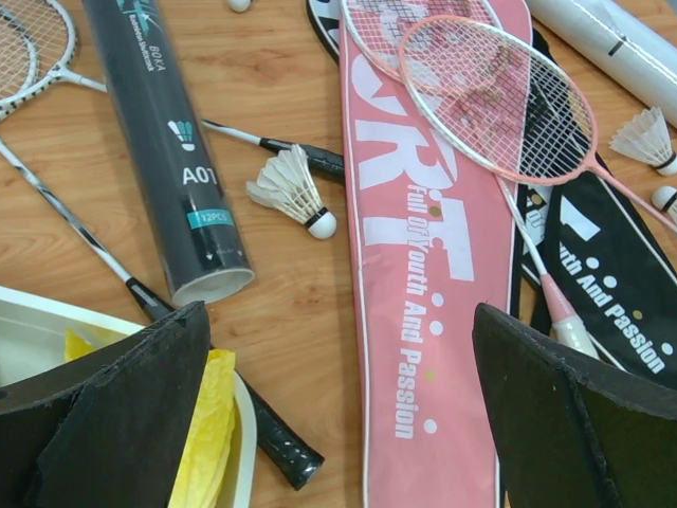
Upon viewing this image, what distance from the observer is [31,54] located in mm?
458

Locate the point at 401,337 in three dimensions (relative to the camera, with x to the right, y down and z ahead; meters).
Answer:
(0.050, 0.067, 0.365)

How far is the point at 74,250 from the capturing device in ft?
1.264

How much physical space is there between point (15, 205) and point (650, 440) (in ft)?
1.528

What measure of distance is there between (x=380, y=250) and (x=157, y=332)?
0.289 metres

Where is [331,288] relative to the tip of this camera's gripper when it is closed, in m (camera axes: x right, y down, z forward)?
(-0.007, 0.012, 0.261)

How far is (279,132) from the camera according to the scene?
1.562 feet

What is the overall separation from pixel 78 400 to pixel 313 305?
326mm

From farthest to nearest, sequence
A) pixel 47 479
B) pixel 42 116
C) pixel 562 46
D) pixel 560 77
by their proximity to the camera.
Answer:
pixel 562 46 > pixel 560 77 > pixel 42 116 > pixel 47 479

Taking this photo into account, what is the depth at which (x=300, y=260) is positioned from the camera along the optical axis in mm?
417

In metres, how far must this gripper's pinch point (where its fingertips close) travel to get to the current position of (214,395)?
0.138

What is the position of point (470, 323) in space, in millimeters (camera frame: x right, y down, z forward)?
(111, 59, 384)

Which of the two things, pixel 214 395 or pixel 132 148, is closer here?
pixel 214 395

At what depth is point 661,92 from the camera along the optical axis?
0.564 m

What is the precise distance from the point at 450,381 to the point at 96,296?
0.963 ft

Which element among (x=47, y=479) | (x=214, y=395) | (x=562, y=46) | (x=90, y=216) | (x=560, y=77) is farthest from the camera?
(x=562, y=46)

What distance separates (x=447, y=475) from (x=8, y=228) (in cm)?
40.6

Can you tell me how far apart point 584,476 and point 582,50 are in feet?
2.210

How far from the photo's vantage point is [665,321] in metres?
0.429

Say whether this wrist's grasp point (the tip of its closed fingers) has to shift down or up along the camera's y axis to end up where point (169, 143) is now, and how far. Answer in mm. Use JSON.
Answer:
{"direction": "up", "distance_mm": 106}

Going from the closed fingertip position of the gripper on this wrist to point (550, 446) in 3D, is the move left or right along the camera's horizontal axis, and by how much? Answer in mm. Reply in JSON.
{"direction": "right", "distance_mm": 44}

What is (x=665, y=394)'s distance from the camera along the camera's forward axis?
8.1 cm

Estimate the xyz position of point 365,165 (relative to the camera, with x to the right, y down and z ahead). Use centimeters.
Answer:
(2.5, -8.3, 43.2)

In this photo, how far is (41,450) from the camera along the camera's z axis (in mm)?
66

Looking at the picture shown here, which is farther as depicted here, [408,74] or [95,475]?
[408,74]

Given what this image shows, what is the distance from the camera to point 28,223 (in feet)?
1.274

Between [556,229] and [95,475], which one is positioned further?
[556,229]
